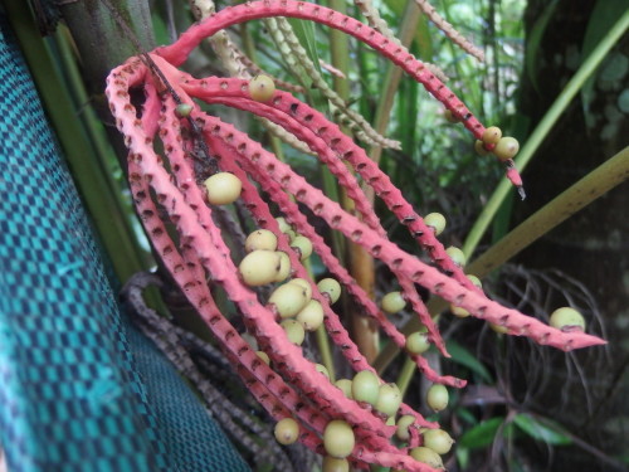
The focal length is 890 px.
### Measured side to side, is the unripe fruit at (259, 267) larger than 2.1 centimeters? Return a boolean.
False

